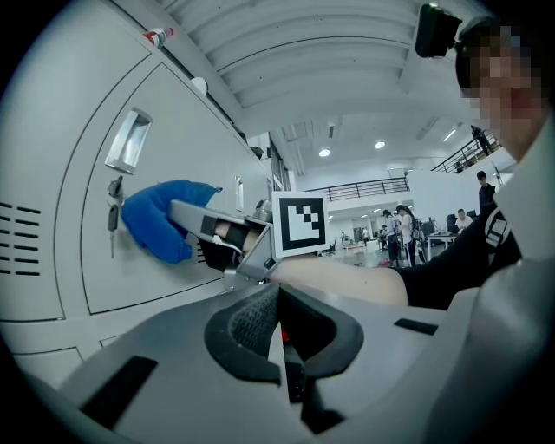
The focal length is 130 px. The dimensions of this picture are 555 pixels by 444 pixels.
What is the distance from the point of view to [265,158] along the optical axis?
2.094 metres

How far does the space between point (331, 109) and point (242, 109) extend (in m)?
0.949

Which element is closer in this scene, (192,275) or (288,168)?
(192,275)

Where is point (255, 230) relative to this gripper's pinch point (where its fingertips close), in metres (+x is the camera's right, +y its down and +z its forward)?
(-0.030, -0.044, 0.022)

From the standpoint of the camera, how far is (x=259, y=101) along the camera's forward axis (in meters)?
1.111

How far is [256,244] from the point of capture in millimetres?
117

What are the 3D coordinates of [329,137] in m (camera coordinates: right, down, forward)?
(1.950, -3.117, 4.191)

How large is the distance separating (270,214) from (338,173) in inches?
256.65

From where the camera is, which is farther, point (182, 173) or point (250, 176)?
point (250, 176)

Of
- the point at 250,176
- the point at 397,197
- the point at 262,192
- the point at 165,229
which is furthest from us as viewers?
the point at 397,197

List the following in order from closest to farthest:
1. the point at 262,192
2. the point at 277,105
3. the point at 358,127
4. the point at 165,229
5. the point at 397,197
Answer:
the point at 165,229
the point at 262,192
the point at 277,105
the point at 358,127
the point at 397,197

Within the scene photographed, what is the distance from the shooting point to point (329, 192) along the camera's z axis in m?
5.883

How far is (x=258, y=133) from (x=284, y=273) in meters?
1.558

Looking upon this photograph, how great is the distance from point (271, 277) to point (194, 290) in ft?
0.522

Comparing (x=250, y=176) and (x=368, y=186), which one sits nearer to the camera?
(x=250, y=176)

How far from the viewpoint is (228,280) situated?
142 millimetres

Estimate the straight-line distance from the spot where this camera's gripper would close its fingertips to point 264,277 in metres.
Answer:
0.027

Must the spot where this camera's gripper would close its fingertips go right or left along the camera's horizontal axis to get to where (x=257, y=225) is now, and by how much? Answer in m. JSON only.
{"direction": "left", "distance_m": 0.028}

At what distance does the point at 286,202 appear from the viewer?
0.416 feet

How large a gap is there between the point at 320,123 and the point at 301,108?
3.573m

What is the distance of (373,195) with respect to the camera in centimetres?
525.7

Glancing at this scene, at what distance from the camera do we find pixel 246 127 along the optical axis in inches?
48.78

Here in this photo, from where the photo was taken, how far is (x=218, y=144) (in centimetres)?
30.1

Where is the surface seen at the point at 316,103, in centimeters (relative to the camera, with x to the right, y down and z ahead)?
(39.6, -118.1, 102.1)

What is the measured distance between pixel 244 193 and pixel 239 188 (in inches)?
1.32

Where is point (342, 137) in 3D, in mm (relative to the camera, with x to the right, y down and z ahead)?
(2490, -3191, 4180)

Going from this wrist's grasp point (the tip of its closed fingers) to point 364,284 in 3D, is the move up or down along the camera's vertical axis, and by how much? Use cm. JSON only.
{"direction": "down", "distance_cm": 3.6}
